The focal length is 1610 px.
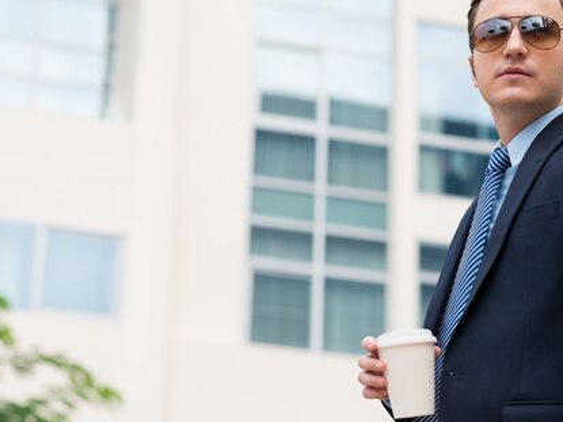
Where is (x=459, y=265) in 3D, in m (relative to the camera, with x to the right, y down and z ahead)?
(0.37, 0.11, 3.38)

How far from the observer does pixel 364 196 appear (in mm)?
22619

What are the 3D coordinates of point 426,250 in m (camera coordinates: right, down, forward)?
(2.03, 0.55, 22.51)

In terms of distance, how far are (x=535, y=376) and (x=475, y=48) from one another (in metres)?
0.73

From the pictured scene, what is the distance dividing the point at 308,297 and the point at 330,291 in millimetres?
322

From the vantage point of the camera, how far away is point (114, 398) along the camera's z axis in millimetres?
14766

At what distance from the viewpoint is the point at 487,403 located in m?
3.02

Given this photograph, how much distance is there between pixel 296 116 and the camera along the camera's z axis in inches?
892

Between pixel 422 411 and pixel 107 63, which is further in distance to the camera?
pixel 107 63

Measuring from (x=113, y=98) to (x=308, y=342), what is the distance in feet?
14.2

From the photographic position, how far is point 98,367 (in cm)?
2053

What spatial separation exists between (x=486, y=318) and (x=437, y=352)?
13 cm

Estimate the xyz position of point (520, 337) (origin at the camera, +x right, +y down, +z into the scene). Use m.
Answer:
(0.45, 0.24, 3.01)

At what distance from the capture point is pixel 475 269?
320 centimetres

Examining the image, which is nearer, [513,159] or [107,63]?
[513,159]

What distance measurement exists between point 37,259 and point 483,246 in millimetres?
17946

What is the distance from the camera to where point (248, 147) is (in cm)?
2223

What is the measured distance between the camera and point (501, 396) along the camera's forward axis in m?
3.00

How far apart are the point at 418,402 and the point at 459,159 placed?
792 inches

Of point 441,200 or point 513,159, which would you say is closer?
point 513,159

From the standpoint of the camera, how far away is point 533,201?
3.10 metres
